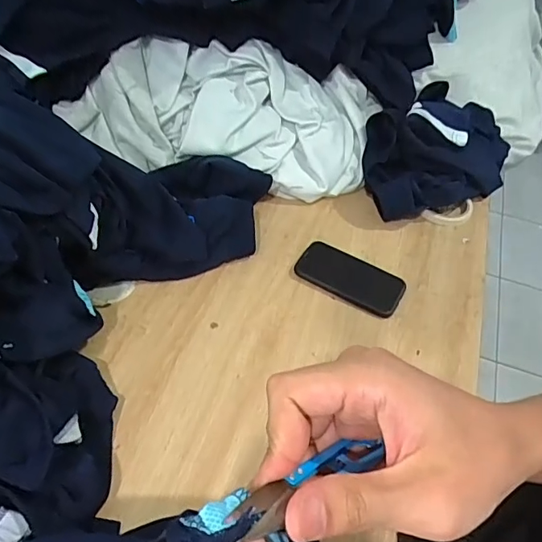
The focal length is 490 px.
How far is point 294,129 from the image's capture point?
0.808 meters

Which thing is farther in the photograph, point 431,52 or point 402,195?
point 431,52

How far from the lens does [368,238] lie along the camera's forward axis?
2.542ft

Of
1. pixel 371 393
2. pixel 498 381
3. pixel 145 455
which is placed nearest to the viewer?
pixel 371 393

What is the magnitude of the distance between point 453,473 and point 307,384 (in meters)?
0.073

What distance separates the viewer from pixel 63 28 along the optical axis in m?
0.722

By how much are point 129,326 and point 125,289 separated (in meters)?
0.062

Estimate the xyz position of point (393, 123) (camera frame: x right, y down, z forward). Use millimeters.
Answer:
(213, -256, 844)

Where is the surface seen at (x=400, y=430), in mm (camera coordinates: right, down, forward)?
(58, 72, 219)

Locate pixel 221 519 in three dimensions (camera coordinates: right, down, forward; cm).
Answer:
(-1.9, 9.8, 19.1)

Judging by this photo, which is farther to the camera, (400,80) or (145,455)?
(400,80)

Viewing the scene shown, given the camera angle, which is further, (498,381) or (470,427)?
(498,381)

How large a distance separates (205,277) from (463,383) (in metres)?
0.372

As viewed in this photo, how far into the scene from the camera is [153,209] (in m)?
0.663

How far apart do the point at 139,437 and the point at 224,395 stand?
0.105 metres

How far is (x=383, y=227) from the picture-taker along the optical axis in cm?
80.3

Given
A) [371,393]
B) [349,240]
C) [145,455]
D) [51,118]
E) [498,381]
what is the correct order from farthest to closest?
[498,381]
[349,240]
[51,118]
[145,455]
[371,393]

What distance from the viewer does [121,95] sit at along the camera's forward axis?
2.492ft

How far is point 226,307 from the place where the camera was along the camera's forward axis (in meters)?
0.661

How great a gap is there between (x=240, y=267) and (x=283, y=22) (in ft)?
1.293

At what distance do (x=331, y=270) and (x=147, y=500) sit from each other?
1.261 ft

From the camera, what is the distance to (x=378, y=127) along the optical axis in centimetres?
85.1

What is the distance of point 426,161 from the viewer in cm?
82.5
